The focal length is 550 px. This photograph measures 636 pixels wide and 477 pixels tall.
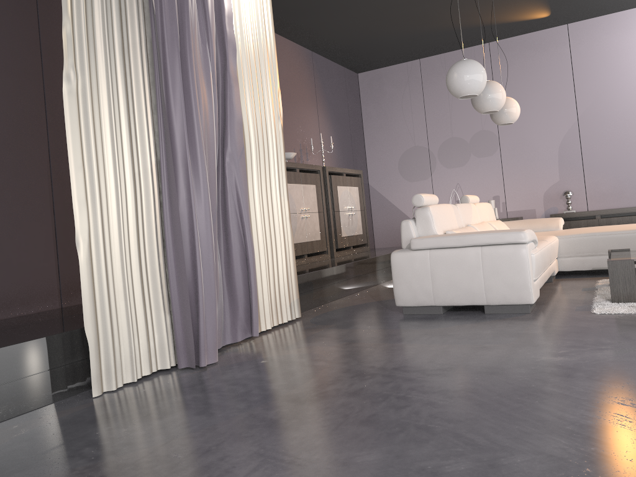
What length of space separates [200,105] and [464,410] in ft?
6.86

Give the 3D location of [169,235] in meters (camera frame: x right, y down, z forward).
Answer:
(-0.77, 0.12, 2.85)

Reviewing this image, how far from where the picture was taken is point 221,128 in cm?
341

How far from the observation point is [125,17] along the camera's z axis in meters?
2.88

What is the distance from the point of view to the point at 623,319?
3062 millimetres

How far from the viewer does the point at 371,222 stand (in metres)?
8.47

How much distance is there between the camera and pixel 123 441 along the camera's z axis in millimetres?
1901

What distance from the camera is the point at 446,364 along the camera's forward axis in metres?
2.48

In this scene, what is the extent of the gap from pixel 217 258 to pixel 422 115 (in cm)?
564

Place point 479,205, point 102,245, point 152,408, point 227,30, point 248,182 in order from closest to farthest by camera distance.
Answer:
1. point 152,408
2. point 102,245
3. point 227,30
4. point 248,182
5. point 479,205

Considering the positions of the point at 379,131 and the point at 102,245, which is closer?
the point at 102,245

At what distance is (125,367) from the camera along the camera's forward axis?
2.66 metres

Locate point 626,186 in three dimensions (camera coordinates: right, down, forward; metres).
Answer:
(3.87, -0.31, 6.88)

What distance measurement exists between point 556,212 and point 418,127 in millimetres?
2261

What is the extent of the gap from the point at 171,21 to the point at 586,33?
6.04 metres

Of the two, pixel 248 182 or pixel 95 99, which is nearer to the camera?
pixel 95 99

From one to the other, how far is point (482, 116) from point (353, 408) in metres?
6.42

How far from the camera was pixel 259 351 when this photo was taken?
314cm

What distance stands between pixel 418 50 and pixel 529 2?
1.75 metres

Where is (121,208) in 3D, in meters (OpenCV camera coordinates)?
(-0.96, -0.01, 2.69)

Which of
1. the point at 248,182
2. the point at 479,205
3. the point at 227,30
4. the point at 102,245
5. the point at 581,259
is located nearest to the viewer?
the point at 102,245

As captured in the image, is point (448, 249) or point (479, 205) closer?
point (448, 249)

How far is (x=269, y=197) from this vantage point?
3917 mm
